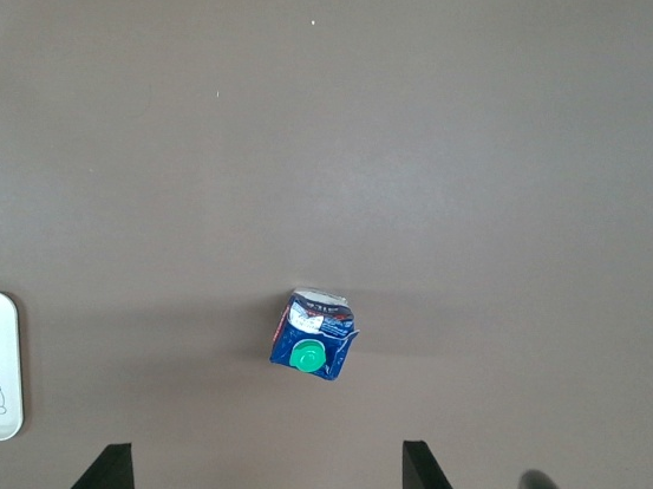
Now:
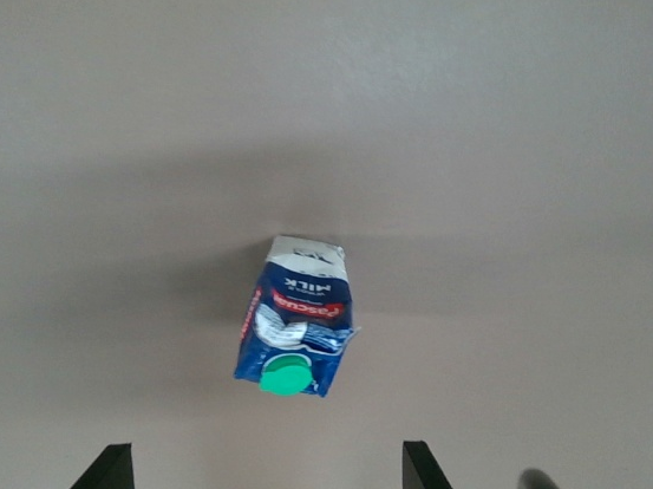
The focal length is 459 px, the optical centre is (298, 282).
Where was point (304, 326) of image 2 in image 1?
[321, 317]
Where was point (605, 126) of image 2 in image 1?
[531, 216]
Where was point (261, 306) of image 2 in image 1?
[293, 306]
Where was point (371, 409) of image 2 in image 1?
[368, 440]
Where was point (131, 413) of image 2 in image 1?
[164, 439]
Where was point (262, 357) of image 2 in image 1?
[291, 342]
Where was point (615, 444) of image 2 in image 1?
[580, 481]
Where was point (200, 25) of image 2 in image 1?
[253, 142]
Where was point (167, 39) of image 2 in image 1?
[230, 150]
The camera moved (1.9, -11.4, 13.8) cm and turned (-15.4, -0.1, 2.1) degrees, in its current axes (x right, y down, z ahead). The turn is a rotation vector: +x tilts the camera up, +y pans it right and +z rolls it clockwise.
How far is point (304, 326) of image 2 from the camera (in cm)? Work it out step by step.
Match in image 1: (321, 317)
Lens distortion: small
Corrected for the turn = (321, 317) rotated by (15.4, 0.1, -2.1) degrees = (321, 192)
Disparity in y = 192 − 326 = -134 px
Pixels from centre = 192 − 282 = -90 px
Depth = (focal length × move down − pixels from centre × move ahead) ÷ disparity = (459 × (-11.4) − (-90) × 13.8) ÷ (-134) = (-5232.6 − (-1242)) ÷ (-134) = -3990.6 ÷ (-134) = 29.8 cm
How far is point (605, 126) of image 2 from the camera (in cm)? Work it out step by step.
Match in image 1: (531, 216)
Lens distortion: small
Corrected for the turn = (531, 216) rotated by (15.4, 0.1, -2.1) degrees = (546, 72)
Disparity in x = 546 − 605 = -59 px
Pixels from centre = 546 − 298 = 248 px
Depth = (focal length × move right − pixels from centre × move ahead) ÷ disparity = (459 × 1.9 − 248 × 13.8) ÷ (-59) = (872.1 − 3422.4) ÷ (-59) = -2550.3 ÷ (-59) = 43.2 cm
